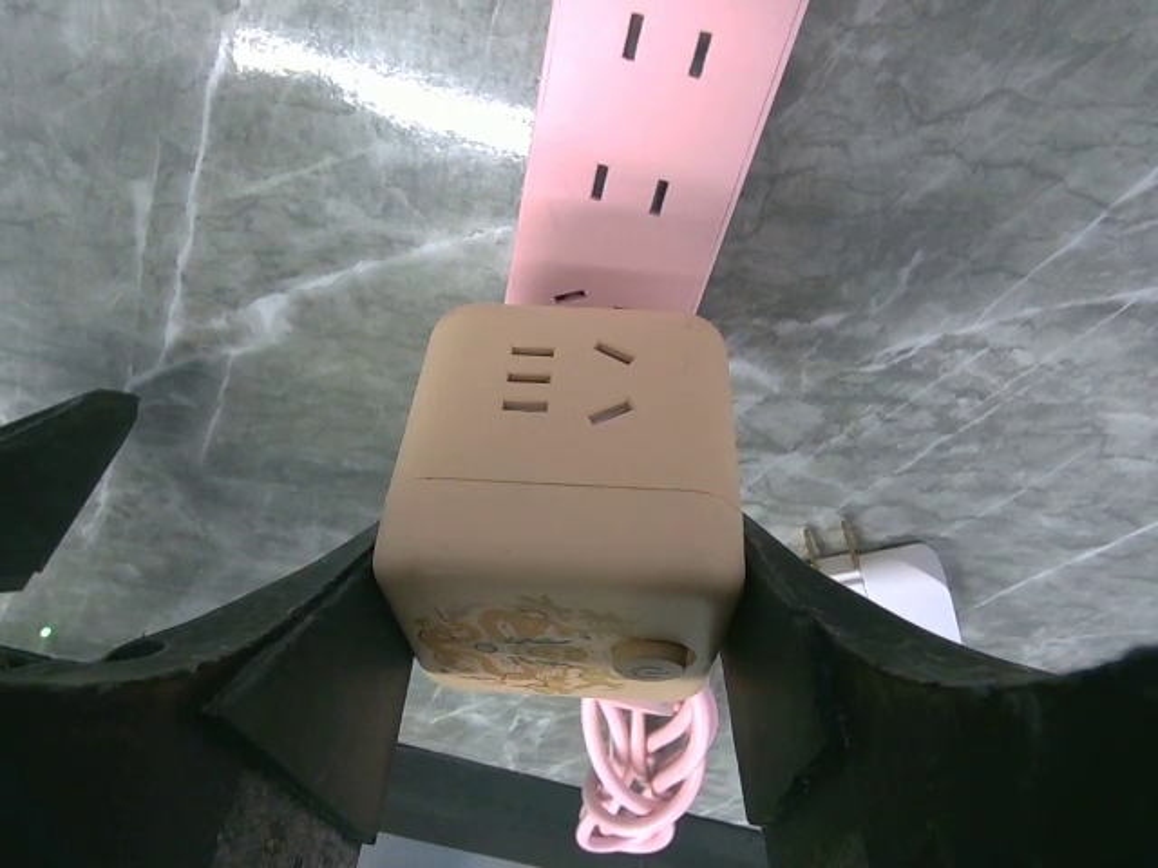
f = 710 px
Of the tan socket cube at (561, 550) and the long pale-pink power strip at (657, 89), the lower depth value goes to the tan socket cube.
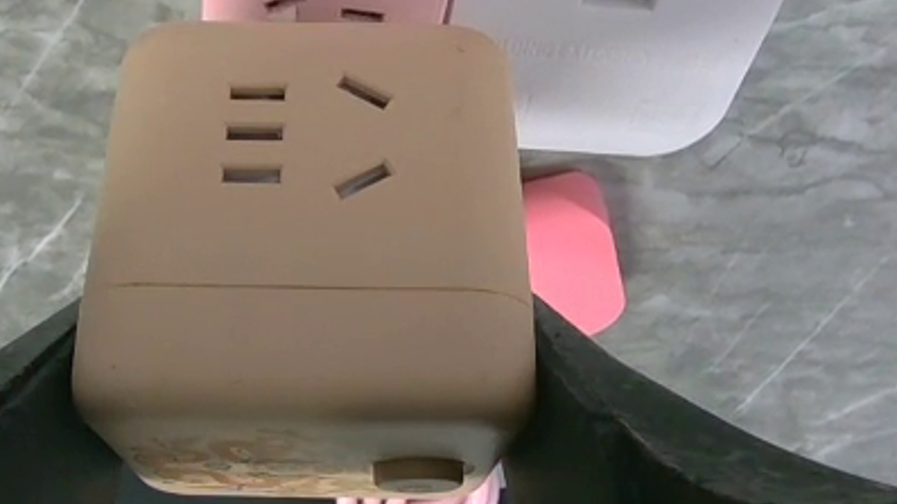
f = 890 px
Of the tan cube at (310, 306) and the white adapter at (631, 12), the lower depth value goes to the tan cube.
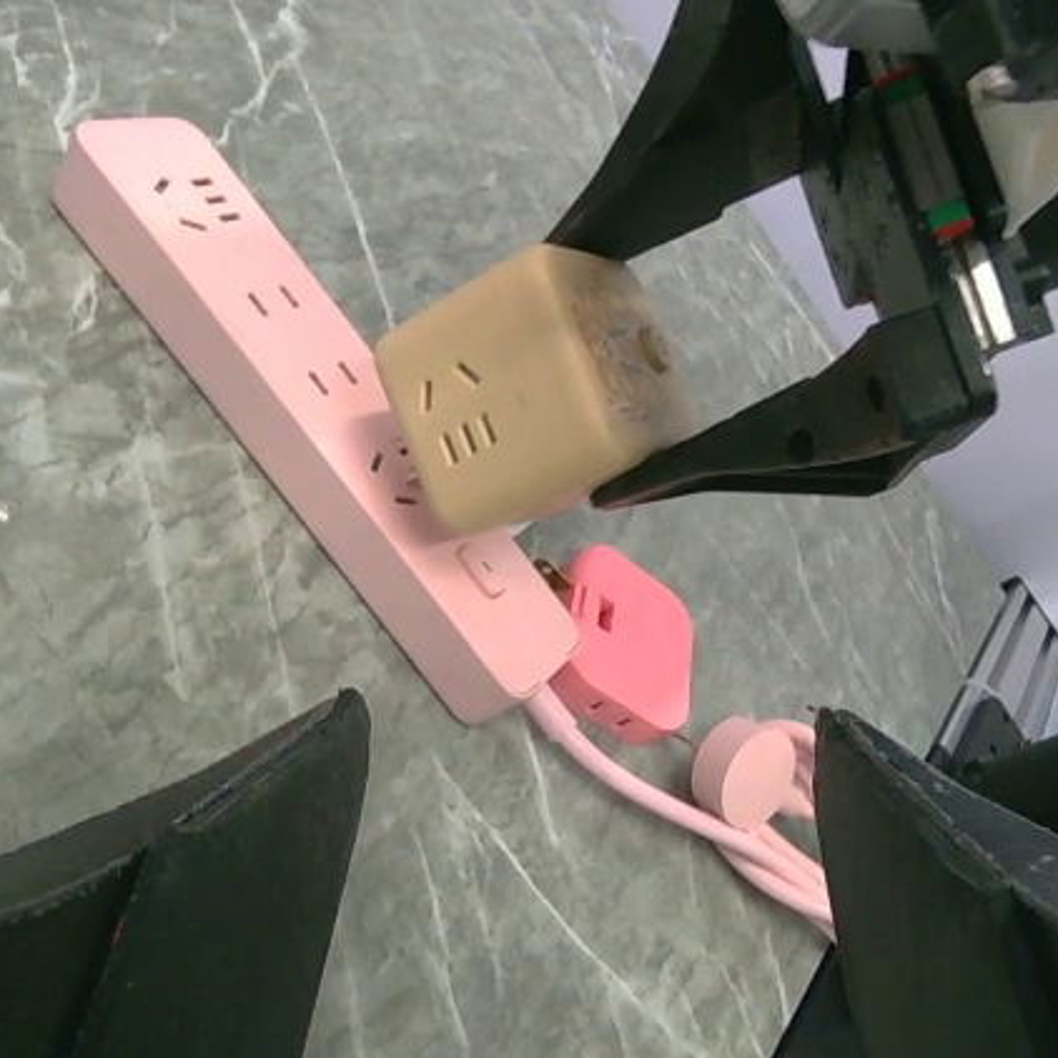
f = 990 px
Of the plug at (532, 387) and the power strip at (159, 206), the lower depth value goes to the plug.
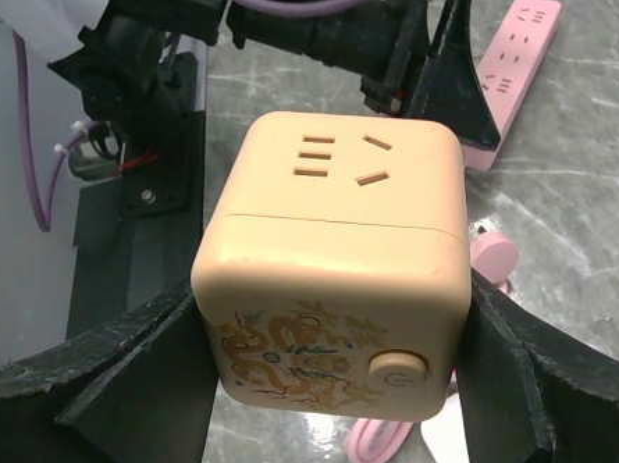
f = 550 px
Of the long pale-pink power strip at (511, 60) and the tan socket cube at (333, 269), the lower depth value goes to the tan socket cube.
